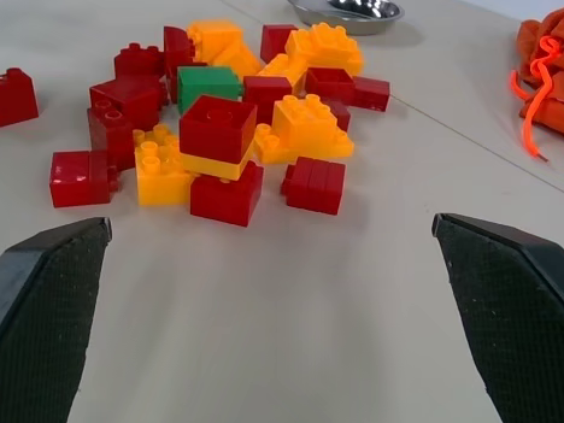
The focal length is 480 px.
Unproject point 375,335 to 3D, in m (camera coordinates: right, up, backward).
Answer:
(0.038, -0.051, -0.200)

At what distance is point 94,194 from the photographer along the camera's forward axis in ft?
0.79

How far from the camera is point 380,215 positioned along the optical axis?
0.27 metres

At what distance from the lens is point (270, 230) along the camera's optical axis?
0.814ft

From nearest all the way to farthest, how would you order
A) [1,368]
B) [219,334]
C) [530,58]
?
[1,368], [219,334], [530,58]

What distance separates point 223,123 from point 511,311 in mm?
173

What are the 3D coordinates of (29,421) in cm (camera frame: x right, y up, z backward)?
(-3.4, -2.9, -6.3)

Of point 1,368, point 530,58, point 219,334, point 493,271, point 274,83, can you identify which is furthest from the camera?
point 530,58

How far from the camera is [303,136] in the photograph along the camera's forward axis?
0.29 m

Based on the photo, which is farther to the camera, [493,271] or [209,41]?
[209,41]

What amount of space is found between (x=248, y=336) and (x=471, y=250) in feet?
0.40

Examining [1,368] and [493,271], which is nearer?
[1,368]

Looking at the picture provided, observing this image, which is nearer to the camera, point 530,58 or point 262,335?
point 262,335

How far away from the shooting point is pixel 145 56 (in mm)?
350

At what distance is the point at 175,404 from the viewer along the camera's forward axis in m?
0.17

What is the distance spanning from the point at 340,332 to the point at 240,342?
0.04 m

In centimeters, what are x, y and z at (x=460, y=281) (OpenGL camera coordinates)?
(3.5, -1.4, -9.6)

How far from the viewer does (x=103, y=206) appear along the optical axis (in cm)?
24.4

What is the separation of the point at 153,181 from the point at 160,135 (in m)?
0.05

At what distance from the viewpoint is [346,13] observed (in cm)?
59.6

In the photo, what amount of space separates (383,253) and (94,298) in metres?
0.18

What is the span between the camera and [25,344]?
0.06m

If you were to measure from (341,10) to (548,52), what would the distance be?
0.848ft
